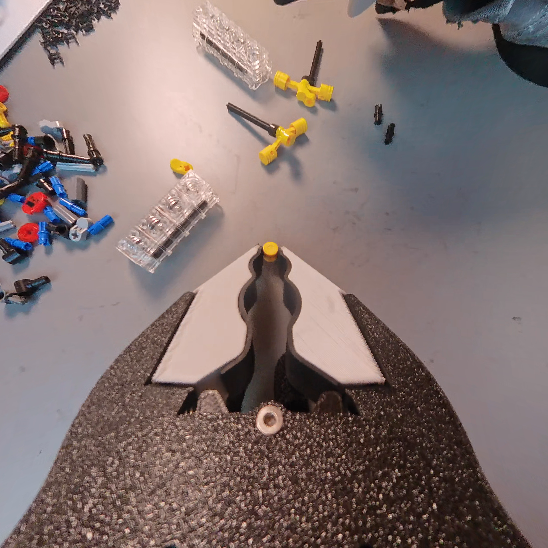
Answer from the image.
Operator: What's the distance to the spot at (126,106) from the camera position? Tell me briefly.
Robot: The range from the camera to the spot at (126,106) is 6.8 in.
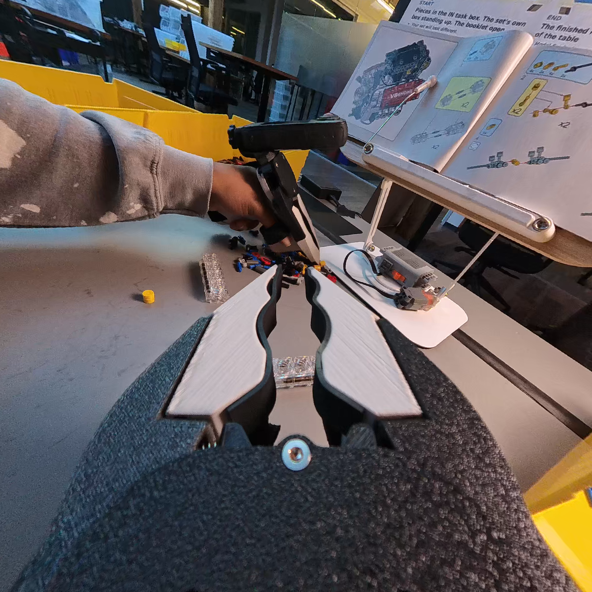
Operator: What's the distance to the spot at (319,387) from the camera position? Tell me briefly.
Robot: The range from the camera to the spot at (319,387) is 2.9 in.
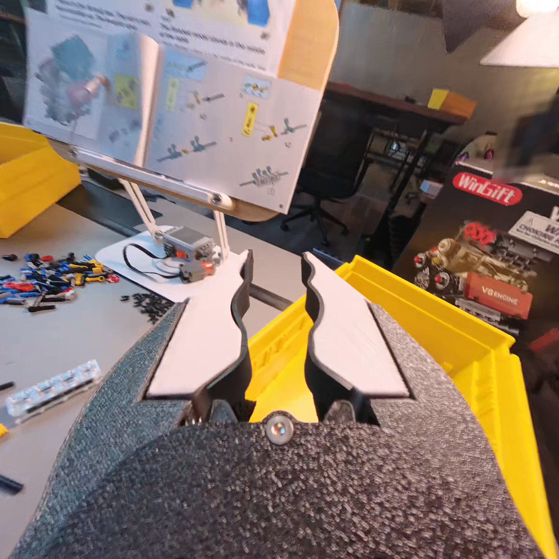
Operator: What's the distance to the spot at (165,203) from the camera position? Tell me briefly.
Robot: The range from the camera to the spot at (165,203) is 23.2 in.
